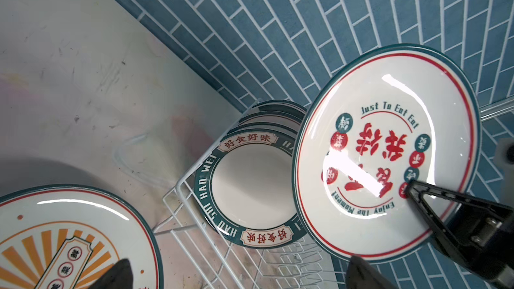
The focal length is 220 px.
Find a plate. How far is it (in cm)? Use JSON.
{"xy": [389, 129], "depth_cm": 20.0}
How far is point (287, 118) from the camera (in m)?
0.352
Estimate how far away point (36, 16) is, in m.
0.281
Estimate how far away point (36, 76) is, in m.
0.253
